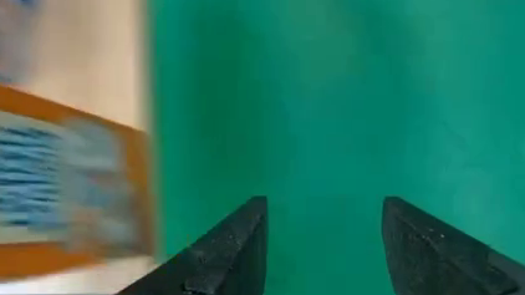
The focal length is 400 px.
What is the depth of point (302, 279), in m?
0.347
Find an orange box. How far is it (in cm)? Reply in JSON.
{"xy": [19, 202], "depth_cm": 15.3}
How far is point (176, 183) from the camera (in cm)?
39.7
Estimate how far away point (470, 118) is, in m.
0.333
